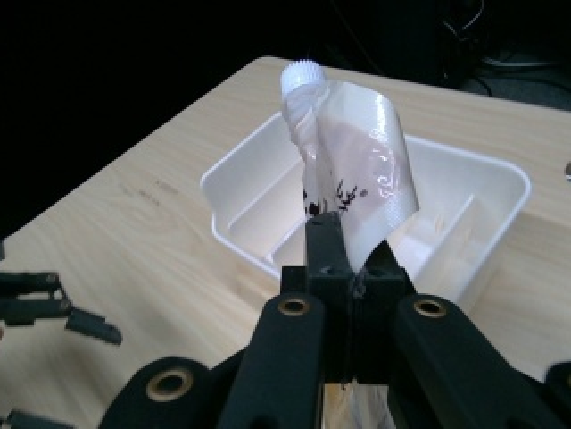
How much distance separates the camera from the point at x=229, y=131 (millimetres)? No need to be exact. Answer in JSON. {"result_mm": 559}
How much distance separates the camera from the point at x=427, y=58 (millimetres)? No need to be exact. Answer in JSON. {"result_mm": 1338}
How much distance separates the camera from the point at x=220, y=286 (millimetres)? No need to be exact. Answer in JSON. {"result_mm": 376}
